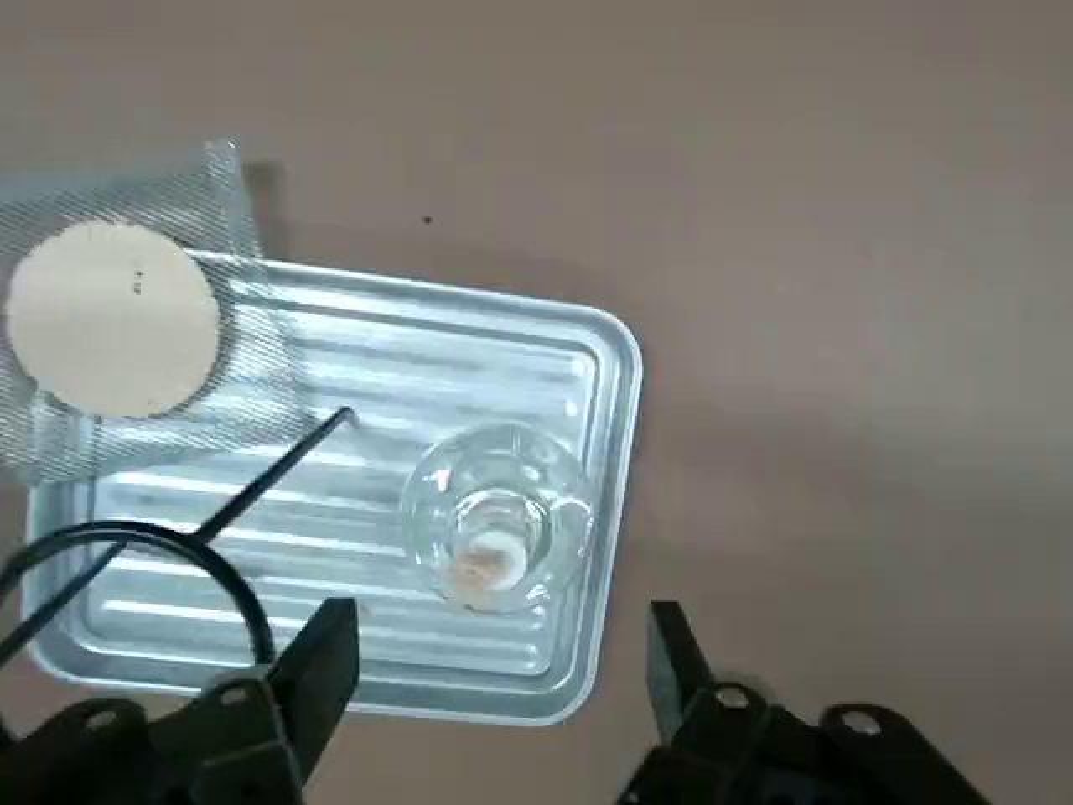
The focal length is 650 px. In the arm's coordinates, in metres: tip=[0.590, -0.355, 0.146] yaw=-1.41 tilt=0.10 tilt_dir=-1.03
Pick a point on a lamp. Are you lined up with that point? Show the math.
Lamp: at (490, 529)
Spot straight below the gripper: (501, 552)
Gap right in the picture: about -0.003 m
Gap up in the picture: about 0.005 m
Picture right, in the arm's axes = (cos(yaw), sin(yaw)) = (cos(-1.41), sin(-1.41)) = (0.160, -0.987)
Picture up, in the arm's axes = (-sin(yaw), cos(yaw)) = (0.987, 0.160)
Move = gap right * picture right + gap up * picture up = -0.003 * (0.160, -0.987) + 0.005 * (0.987, 0.160) = (0.004, 0.004) m
New position = tip + move = (0.590, -0.355) + (0.004, 0.004) = (0.594, -0.351) m
Distance to move = sqrt(0.004^2 + 0.004^2) = 0.006 m
Lined up (within 0.02 m)? 0.006 < 0.02, so yes
